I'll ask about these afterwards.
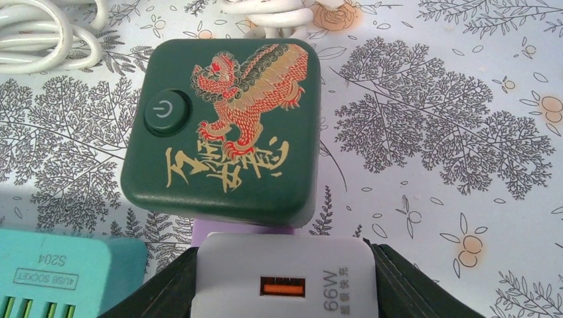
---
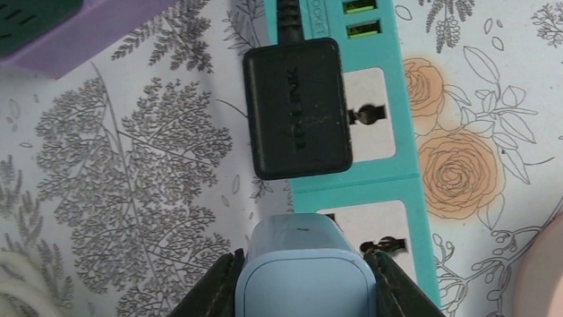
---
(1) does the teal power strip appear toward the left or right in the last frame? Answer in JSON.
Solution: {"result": "right"}
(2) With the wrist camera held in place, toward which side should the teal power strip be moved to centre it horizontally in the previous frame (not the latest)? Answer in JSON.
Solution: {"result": "right"}
